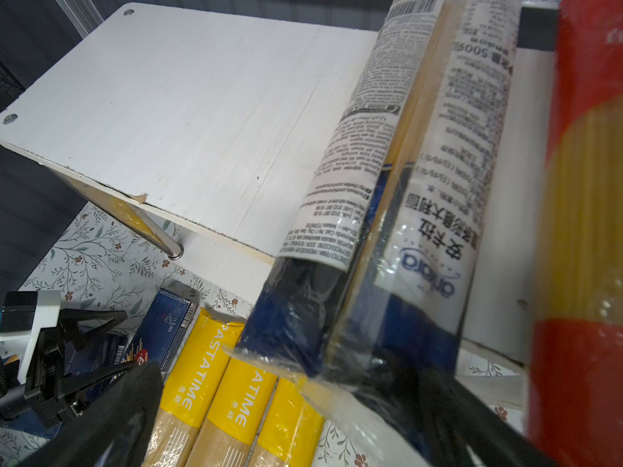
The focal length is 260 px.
depth of the spot at pixel (592, 164)

12.2 centimetres

Along the optical axis, what's the offset from the spot at pixel (305, 86) to the spot at pixel (55, 214)?

38.9 centimetres

How far does the spot at pixel (242, 246) sit from the spot at pixel (592, 164)?

16.4 centimetres

How much more distant from the viewpoint is the spot at pixel (548, 117) than the spot at pixel (429, 203)?

5.4 centimetres

For the spot at pixel (242, 246) and the spot at pixel (240, 370), which is farther from the camera?

the spot at pixel (240, 370)

